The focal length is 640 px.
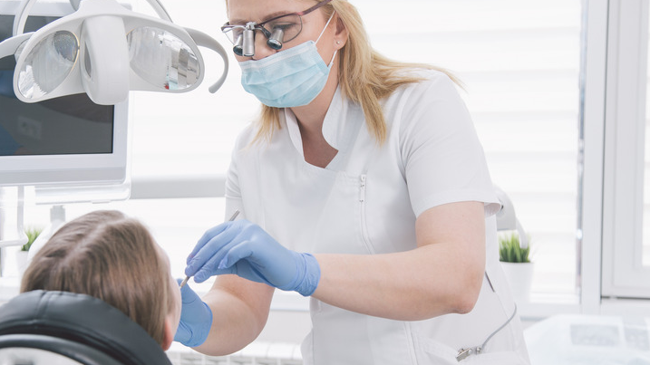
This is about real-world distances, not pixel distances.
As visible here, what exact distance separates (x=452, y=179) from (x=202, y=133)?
1625 mm

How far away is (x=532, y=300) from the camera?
8.12 feet

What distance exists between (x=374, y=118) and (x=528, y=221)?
1395 millimetres

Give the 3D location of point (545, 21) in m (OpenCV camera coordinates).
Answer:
(0.84, -0.61, 2.42)

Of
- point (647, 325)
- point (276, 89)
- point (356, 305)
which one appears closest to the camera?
point (356, 305)

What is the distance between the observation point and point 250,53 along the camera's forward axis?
4.04 feet

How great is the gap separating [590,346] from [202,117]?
165 cm

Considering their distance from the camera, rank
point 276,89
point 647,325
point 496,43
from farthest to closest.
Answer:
point 496,43
point 647,325
point 276,89

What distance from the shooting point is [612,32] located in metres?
2.38

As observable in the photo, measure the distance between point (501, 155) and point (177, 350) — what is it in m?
1.43

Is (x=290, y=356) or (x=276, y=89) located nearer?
(x=276, y=89)

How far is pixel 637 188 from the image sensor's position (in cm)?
240

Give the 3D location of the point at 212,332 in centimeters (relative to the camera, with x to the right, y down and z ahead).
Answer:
(-23, 30, 129)

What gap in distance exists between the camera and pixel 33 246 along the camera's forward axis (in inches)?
45.6

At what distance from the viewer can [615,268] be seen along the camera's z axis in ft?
8.06

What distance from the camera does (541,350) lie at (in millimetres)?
1979

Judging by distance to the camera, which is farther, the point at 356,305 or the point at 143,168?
the point at 143,168

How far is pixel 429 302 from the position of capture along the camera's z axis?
1.10 meters

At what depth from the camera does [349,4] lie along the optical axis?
51.9 inches

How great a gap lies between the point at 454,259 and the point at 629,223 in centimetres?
162

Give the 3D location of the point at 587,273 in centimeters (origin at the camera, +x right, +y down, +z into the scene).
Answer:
(101, 35, 245)

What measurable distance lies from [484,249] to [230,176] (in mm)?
621

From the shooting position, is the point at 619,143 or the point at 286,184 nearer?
the point at 286,184
